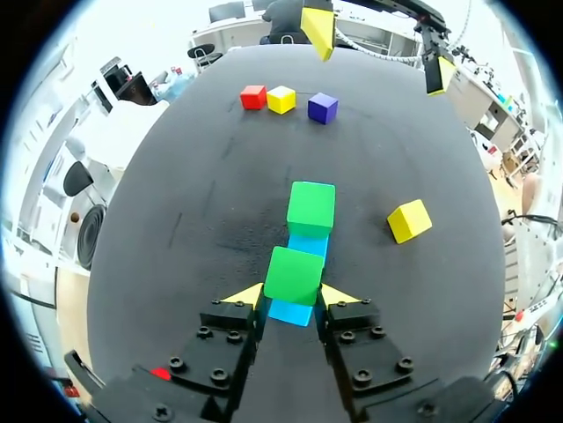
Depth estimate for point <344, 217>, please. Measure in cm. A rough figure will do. 18 cm.
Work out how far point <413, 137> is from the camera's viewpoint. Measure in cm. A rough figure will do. 23 cm.
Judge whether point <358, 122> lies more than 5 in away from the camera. Yes.
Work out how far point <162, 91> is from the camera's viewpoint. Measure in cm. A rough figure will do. 114 cm.
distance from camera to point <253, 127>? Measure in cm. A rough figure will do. 24 cm.
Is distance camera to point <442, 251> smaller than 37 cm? Yes.
